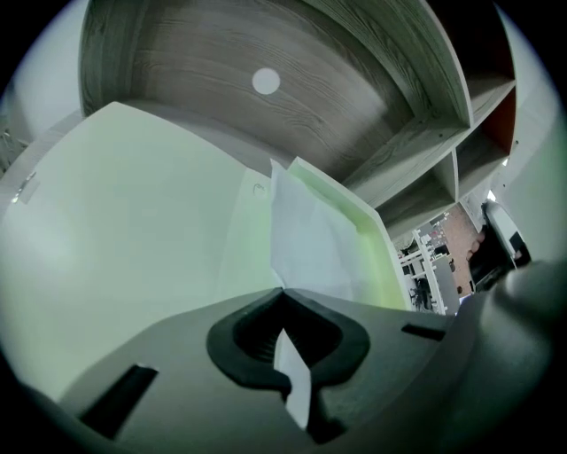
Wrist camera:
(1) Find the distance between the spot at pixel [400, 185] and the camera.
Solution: 0.214 m
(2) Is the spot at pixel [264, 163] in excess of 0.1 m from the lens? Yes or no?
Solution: yes
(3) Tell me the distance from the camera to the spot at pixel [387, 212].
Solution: 0.437 m
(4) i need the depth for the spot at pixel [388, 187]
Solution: 0.235 m
